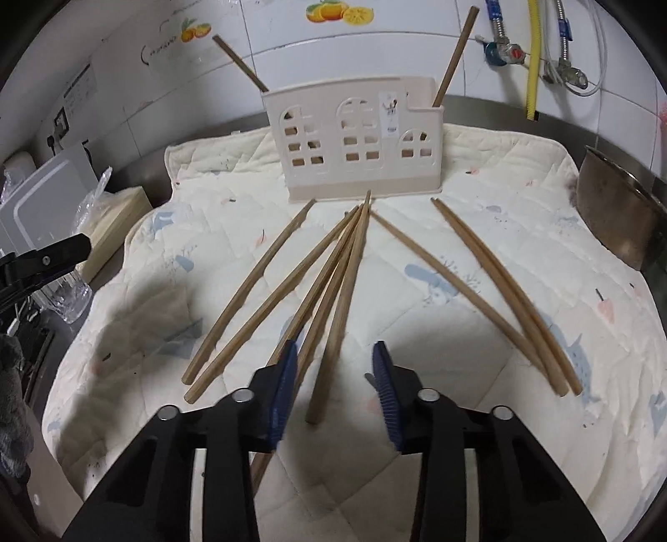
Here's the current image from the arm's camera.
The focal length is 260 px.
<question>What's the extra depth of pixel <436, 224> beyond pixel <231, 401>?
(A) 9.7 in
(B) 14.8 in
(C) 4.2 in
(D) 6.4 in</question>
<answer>D</answer>
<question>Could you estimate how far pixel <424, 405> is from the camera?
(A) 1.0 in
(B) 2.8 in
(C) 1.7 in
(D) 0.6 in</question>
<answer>B</answer>
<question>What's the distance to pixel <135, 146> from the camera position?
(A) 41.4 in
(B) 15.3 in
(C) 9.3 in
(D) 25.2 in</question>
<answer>B</answer>
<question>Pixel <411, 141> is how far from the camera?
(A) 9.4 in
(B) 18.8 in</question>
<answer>A</answer>
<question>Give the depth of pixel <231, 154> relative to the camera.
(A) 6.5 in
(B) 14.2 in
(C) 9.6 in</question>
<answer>B</answer>
